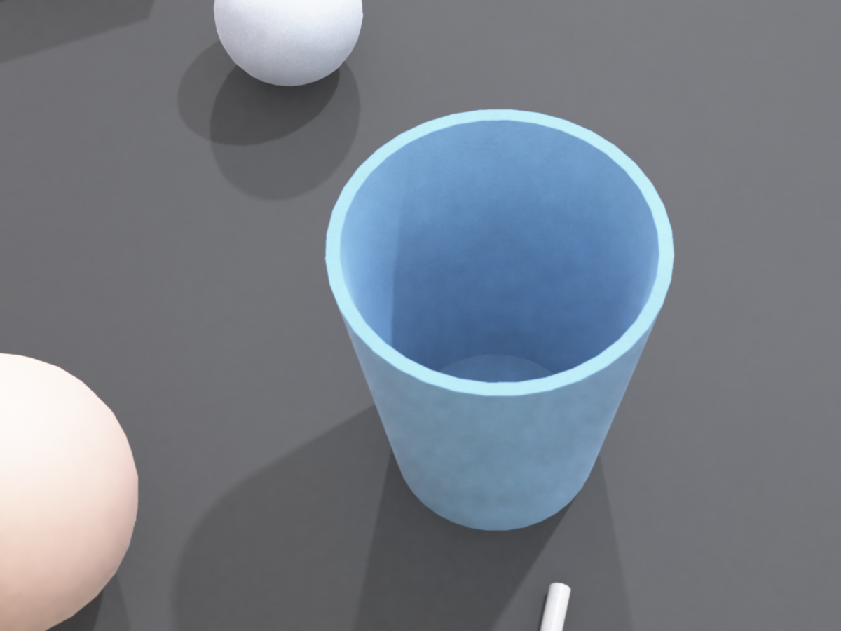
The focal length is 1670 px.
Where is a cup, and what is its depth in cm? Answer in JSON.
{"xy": [498, 300], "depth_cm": 42.4}
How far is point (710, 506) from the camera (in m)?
0.420
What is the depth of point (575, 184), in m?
0.384
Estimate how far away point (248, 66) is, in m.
0.478
